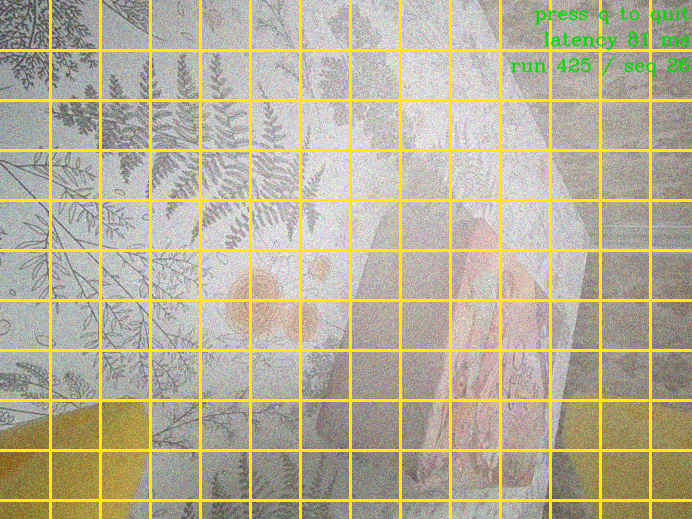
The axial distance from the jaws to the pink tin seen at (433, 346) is 5.8 inches.
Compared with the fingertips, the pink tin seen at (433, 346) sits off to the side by 2.0 inches to the right.
